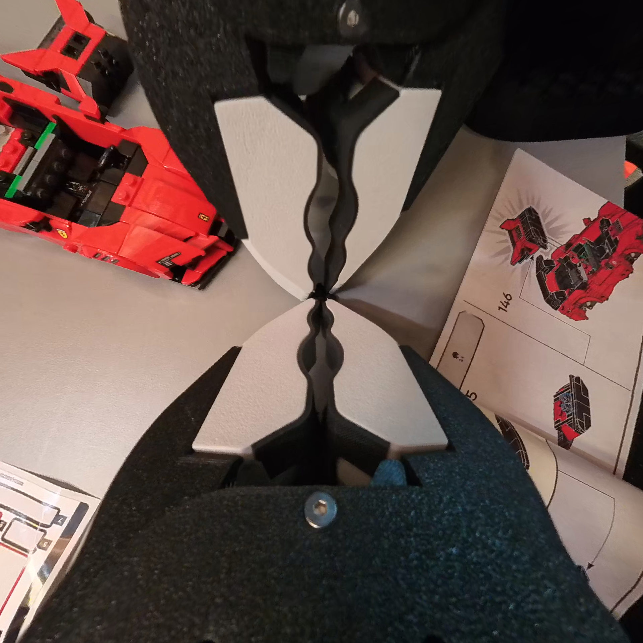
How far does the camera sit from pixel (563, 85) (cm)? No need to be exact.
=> 17
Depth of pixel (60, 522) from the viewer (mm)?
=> 121
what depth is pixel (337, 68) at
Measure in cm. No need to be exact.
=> 8
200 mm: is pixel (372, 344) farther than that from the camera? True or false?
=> False
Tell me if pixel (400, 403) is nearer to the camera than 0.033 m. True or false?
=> False
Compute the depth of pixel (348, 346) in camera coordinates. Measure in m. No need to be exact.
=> 0.10
